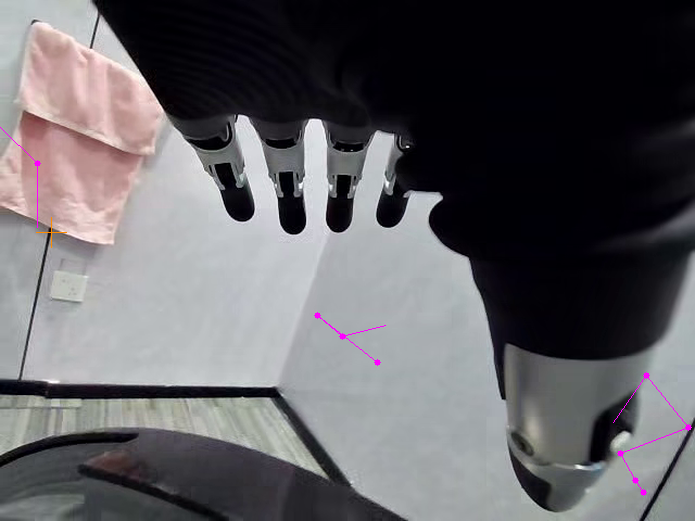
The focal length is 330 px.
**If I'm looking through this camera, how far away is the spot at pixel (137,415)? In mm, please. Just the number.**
1076

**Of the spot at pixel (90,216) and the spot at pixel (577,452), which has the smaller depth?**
spot at pixel (577,452)

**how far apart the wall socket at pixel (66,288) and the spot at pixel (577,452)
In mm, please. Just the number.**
1203

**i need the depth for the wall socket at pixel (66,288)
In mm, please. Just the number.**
920

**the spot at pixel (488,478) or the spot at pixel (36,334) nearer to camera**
spot at pixel (488,478)

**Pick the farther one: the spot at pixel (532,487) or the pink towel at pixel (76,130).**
pink towel at pixel (76,130)

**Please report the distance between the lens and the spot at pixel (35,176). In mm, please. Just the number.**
811

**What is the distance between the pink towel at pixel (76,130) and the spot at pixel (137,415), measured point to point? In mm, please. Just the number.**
858

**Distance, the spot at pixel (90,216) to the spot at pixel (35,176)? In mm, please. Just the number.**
141

